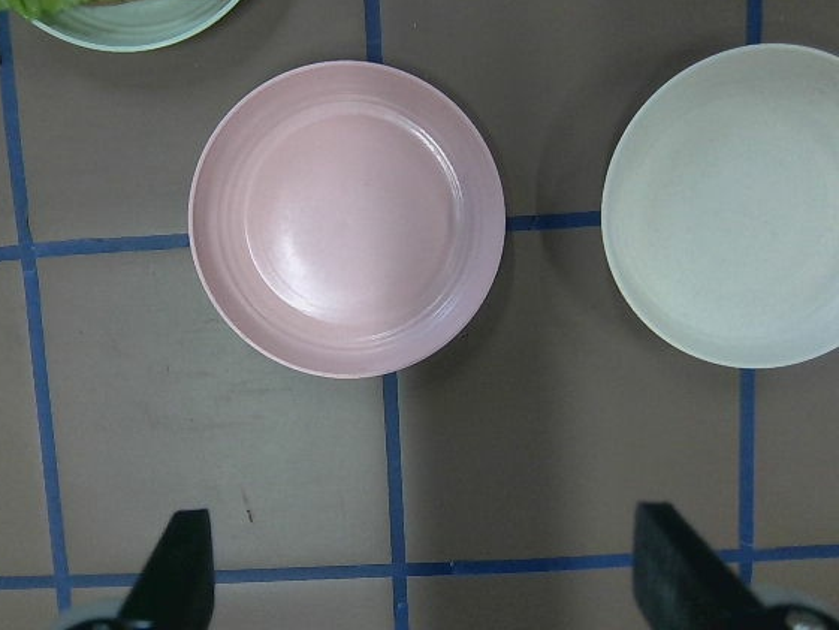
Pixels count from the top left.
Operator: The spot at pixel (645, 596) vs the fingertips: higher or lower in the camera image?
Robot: lower
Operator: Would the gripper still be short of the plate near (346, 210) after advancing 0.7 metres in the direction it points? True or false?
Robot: false
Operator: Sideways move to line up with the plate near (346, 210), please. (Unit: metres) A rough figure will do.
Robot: left: 0.03 metres
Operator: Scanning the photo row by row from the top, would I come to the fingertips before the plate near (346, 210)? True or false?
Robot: false
